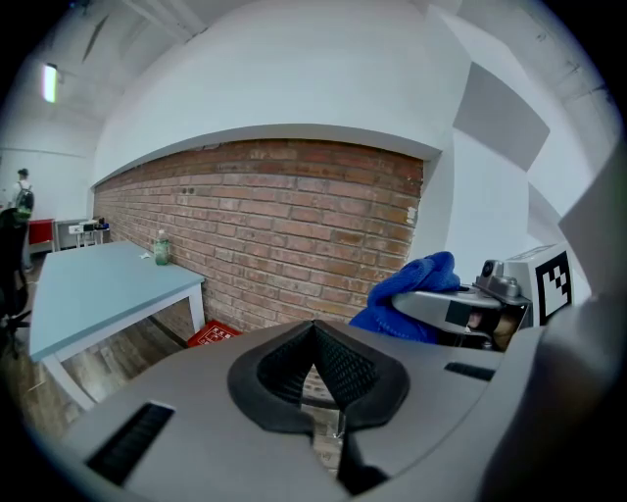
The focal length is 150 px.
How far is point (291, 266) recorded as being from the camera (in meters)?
0.601

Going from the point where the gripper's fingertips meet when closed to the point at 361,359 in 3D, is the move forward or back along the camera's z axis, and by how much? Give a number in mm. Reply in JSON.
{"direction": "back", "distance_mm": 47}

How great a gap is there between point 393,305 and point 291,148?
2.095 feet

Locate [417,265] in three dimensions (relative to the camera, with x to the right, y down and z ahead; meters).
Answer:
(0.094, 0.013, 0.118)

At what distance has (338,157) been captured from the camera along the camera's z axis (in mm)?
511

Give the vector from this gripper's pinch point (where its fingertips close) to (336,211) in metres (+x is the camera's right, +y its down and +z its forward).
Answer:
(0.079, -0.201, 0.433)

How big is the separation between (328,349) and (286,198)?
560 millimetres

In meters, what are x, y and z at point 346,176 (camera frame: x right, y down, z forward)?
(0.124, -0.277, 0.518)

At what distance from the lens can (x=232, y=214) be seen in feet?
1.997

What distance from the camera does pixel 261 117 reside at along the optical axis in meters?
0.394

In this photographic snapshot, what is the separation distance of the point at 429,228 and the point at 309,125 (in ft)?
1.687

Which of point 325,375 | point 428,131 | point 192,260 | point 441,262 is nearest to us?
point 325,375

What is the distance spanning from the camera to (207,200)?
2.037 ft

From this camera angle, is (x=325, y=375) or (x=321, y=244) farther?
(x=321, y=244)

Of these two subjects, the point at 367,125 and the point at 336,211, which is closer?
the point at 367,125

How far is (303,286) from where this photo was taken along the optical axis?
23.88 inches

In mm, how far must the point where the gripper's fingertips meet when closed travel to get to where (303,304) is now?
544

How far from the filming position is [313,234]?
568 millimetres

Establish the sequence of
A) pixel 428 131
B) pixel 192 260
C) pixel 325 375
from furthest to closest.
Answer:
pixel 192 260 > pixel 428 131 > pixel 325 375

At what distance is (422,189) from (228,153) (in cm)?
85.7

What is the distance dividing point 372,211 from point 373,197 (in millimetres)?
52

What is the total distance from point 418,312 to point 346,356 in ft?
0.273

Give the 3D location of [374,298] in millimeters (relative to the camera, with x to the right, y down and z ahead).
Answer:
(58, 46, 131)

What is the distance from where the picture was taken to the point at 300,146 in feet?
1.719

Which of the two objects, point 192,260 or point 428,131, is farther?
point 192,260

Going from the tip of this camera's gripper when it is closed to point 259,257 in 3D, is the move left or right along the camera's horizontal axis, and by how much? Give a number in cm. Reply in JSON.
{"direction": "left", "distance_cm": 24.2}

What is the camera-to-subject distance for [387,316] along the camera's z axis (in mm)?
126
